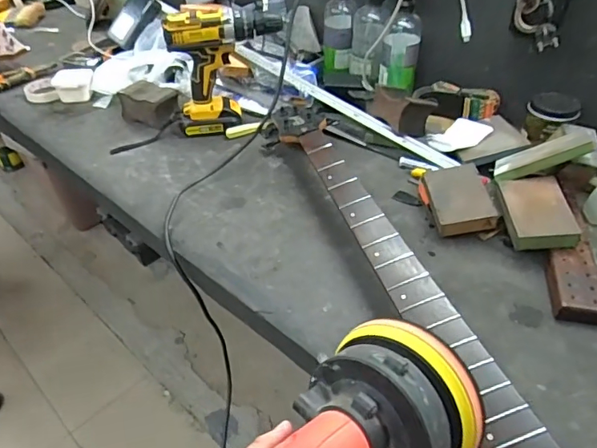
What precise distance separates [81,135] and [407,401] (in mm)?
776

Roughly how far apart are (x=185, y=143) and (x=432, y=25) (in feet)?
1.597

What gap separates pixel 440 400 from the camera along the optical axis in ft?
1.082

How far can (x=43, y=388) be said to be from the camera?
130.0 centimetres

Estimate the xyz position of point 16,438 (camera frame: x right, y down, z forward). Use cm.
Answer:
(-72.4, 55.1, 119.1)

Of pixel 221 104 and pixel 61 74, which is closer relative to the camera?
pixel 221 104

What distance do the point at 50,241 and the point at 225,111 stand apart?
48.69 inches

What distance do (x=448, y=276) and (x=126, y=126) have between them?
0.634 m

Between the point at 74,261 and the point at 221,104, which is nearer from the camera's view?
the point at 221,104

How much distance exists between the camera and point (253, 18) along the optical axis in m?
0.770

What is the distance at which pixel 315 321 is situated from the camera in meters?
0.554

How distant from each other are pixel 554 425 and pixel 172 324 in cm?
118.3

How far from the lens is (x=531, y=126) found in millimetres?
780

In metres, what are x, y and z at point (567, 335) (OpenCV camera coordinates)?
(0.293, 0.122, 0.547)

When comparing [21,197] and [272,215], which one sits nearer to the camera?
[272,215]

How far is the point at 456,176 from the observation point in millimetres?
688

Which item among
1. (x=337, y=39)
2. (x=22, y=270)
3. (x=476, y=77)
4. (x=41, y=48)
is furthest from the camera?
(x=22, y=270)

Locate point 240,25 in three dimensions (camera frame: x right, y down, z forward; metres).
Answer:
(-0.094, -0.321, 0.766)

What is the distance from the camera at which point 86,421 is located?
124.4 cm

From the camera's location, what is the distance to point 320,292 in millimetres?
578

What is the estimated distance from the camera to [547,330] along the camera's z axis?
55.4cm

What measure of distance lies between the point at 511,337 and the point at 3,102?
103.7cm

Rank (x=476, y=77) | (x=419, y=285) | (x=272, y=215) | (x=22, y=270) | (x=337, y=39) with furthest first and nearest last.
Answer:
(x=22, y=270)
(x=337, y=39)
(x=476, y=77)
(x=272, y=215)
(x=419, y=285)
